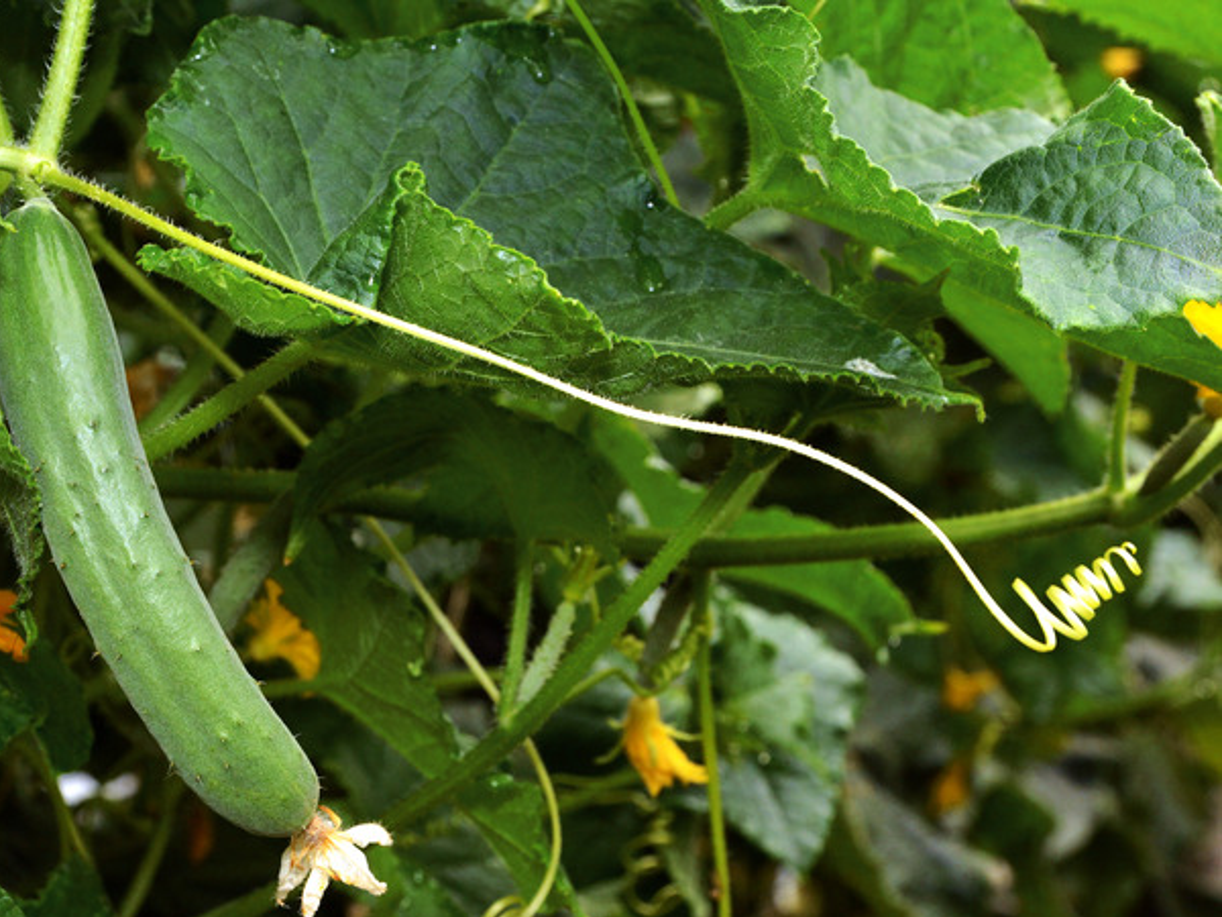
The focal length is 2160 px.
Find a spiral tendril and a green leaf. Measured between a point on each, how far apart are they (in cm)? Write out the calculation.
Spiral tendril: pixel (1078, 596), depth ≈ 48.9 cm
Green leaf: pixel (491, 208), depth ≈ 53.0 cm
Difference in the image plane ≈ 16.1 cm
Depth difference = 53.0 − 48.9 = 4.1 cm
Total distance = √(difference in the image plane² + depth difference²) = √(16.1² + 4.1²) = 16.6 cm
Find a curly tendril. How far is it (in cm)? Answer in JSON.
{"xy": [528, 373], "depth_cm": 44.9}
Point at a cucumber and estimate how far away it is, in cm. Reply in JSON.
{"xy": [129, 528], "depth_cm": 42.9}
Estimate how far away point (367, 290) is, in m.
0.459
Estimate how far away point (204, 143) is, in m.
0.500
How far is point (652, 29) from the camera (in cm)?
60.1
